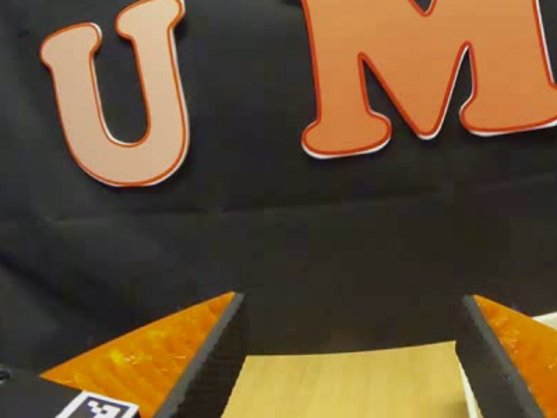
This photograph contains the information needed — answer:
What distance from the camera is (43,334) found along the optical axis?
0.907 m

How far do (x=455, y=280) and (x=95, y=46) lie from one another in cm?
74.0

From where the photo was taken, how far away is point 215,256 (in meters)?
0.745

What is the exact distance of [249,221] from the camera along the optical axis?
70.4 cm

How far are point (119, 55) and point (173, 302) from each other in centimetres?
50.1

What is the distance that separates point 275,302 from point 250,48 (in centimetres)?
46.9

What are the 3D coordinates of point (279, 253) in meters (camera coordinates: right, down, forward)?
(0.001, 0.082, 0.715)

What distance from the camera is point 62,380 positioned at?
0.102 m

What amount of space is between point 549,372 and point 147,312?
826mm

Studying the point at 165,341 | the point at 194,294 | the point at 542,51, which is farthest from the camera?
the point at 194,294

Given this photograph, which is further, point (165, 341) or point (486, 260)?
point (486, 260)

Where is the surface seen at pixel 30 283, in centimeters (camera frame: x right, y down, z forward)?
(-55.6, 21.2, 88.3)

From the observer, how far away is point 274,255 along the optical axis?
0.718 metres

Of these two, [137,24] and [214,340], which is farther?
[137,24]

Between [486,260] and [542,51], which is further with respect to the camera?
[486,260]

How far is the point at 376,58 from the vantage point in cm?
55.5

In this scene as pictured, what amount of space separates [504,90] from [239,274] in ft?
1.734

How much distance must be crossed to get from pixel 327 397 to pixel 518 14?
69.6 cm

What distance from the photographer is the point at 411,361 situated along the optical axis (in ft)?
2.242

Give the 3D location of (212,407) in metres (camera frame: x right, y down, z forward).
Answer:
(-0.022, 0.069, 0.123)

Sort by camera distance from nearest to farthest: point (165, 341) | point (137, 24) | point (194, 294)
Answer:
point (165, 341) < point (137, 24) < point (194, 294)

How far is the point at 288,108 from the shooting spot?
61.9 cm

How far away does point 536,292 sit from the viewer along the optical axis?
65.0 cm
